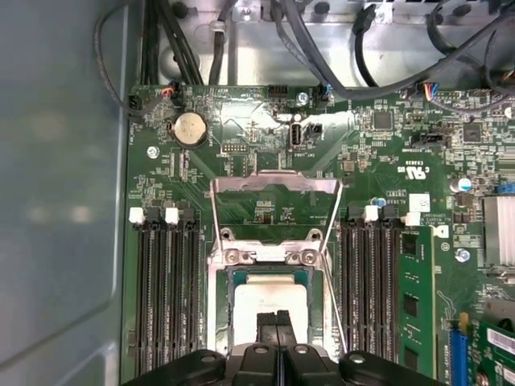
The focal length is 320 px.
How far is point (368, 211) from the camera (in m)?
0.181
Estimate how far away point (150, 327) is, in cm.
19.1
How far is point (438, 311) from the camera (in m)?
0.196
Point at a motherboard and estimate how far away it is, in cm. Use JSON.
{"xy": [351, 216], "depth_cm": 18.0}
